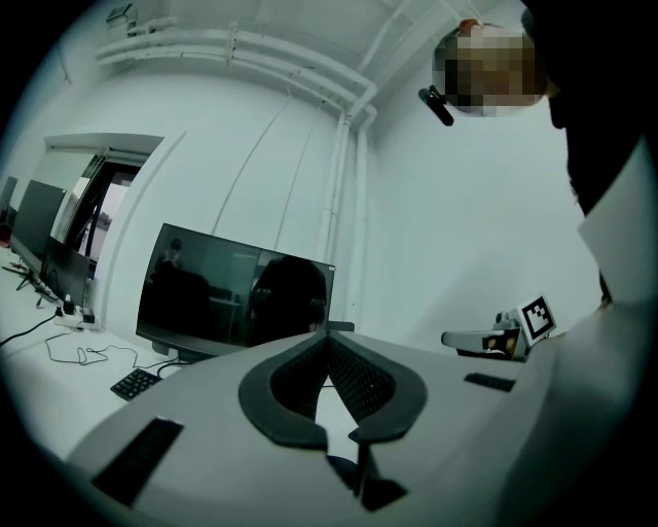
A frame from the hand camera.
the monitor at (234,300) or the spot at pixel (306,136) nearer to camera The monitor at (234,300), by the look of it.
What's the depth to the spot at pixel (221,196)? Around 65.6 cm.
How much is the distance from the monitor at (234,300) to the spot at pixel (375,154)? Just about 167.9 cm.
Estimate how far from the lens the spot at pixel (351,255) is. It's roughly 86.5 cm from the lens.
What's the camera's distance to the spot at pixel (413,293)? Roughly 78.5 cm.
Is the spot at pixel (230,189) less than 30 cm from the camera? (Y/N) N
